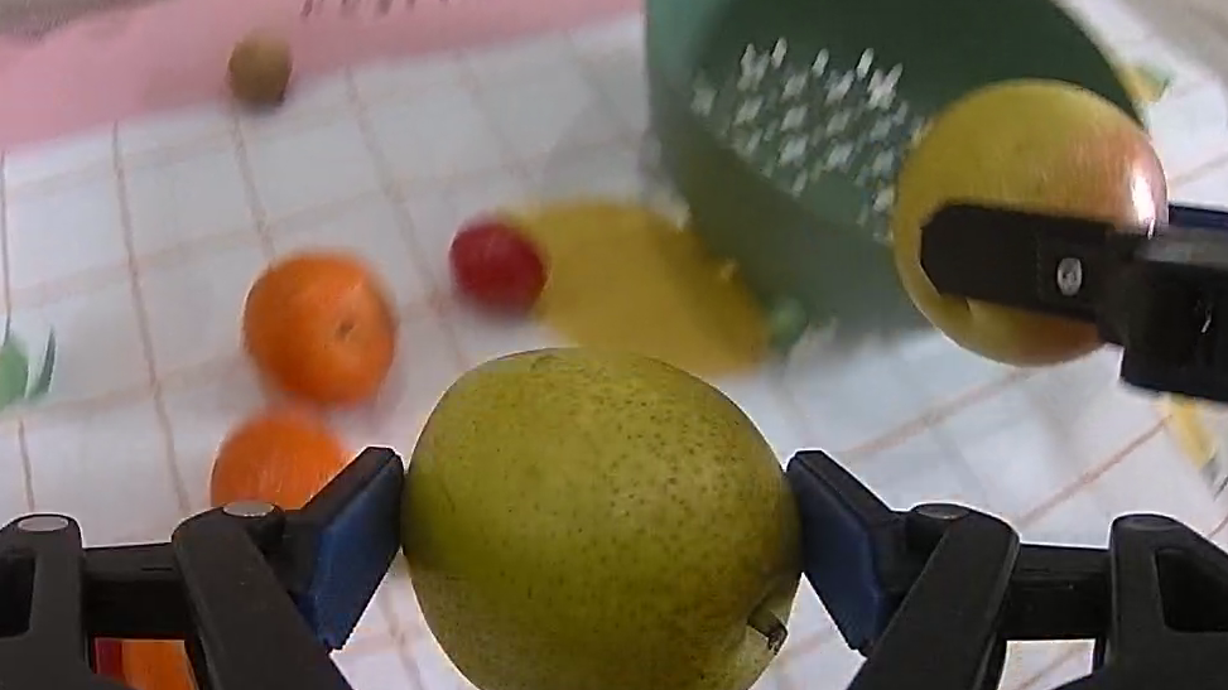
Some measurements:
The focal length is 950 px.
Question: Which statement about distance from the camera is false: the small red fruit at (496, 264) is nearer or the green apple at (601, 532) is nearer?
Answer: the small red fruit is nearer

Question: For an observer way out past the small red fruit at (496, 264) and the green apple, facing the camera, which would be the foreground object, the small red fruit at (496, 264) or the green apple?
Answer: the small red fruit

